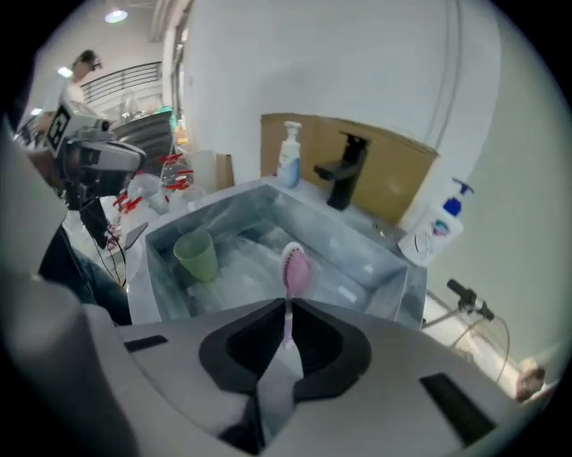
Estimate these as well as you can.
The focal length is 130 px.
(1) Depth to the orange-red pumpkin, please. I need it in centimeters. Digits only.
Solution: Not in the image
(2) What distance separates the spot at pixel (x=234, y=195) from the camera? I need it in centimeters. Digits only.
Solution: 32.8
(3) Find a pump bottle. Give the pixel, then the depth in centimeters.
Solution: (x=288, y=153), 30.9 centimetres
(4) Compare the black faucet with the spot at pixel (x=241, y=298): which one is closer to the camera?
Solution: black faucet
